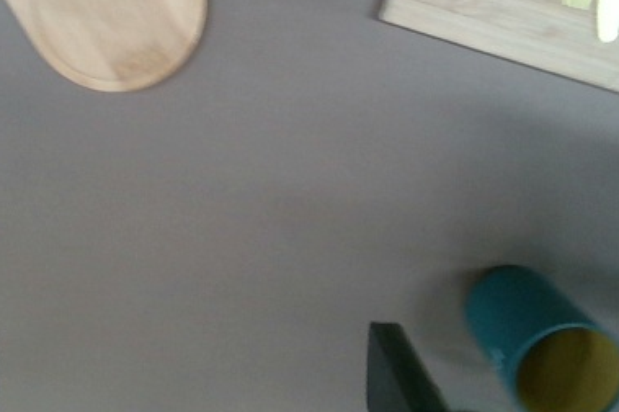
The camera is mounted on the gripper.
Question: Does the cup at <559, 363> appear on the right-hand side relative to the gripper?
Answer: Yes

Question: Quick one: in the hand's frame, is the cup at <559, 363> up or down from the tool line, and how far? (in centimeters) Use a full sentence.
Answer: Aligning the fingers with the cup at <559, 363>, as seen in the wrist camera, takes a vertical move of 15.0 centimeters down.

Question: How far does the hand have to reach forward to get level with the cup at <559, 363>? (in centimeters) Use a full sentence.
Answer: Moving straight along its axis, the tool tip reaches the level of the cup at <559, 363> after 29.9 centimeters.

